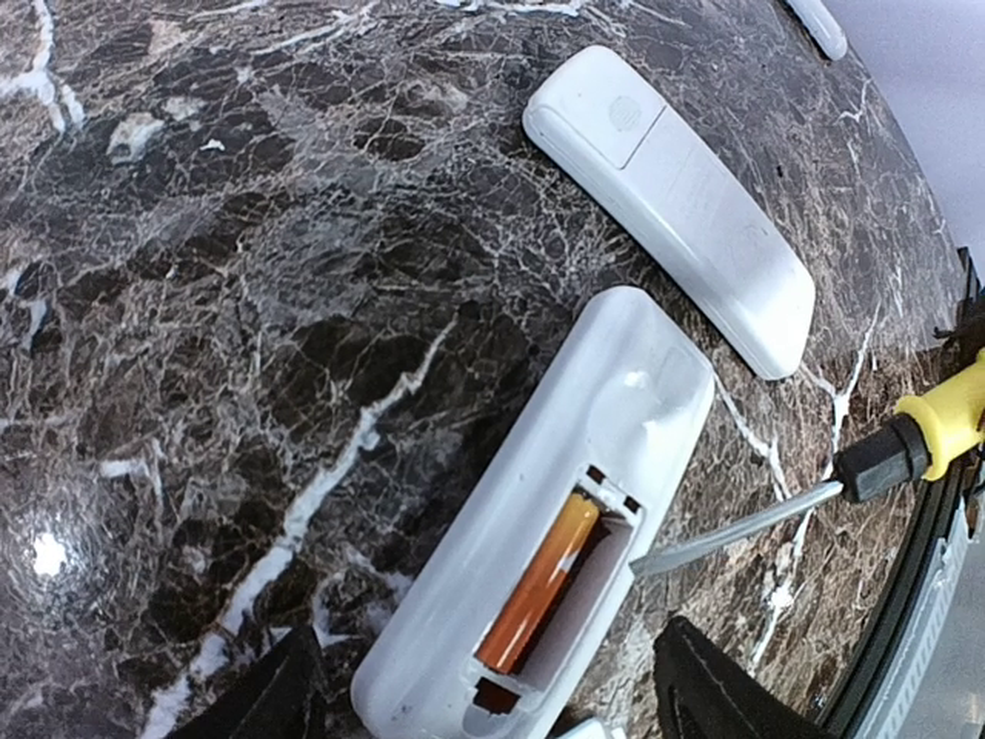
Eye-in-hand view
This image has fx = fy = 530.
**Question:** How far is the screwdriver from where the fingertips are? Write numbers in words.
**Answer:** ninety-nine millimetres

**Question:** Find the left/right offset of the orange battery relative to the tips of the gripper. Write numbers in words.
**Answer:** right: eleven millimetres

